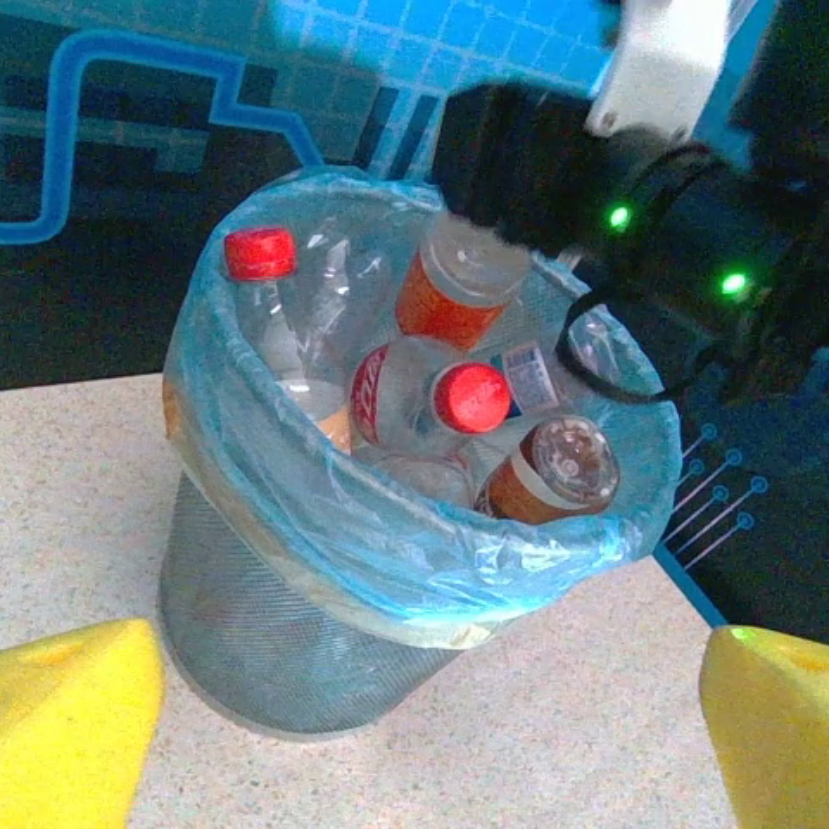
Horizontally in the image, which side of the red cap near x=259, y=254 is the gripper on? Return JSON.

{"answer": "right"}

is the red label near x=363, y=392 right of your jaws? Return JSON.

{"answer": false}

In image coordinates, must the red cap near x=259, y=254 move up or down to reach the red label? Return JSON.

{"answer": "down"}

